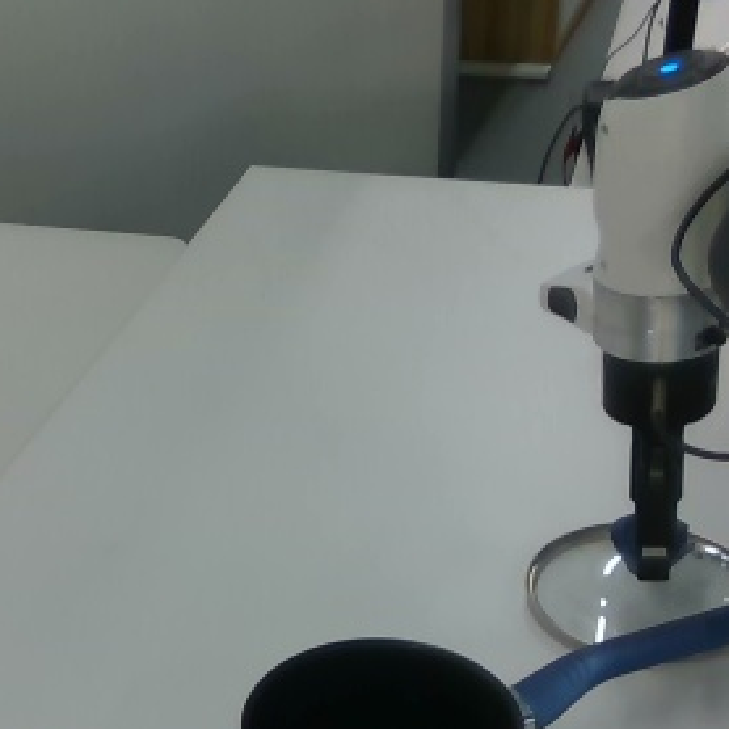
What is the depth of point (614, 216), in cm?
99.4
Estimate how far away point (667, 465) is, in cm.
107.9
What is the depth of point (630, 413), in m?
1.07
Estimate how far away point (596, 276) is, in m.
1.04
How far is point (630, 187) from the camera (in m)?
0.97
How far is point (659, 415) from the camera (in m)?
1.06
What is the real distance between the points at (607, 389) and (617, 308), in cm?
7.4
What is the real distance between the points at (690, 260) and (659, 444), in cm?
13.3
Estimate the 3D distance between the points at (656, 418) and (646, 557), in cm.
10.5
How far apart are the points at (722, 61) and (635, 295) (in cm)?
14.5
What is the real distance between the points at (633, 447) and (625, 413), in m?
0.04
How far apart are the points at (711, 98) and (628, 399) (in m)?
0.21
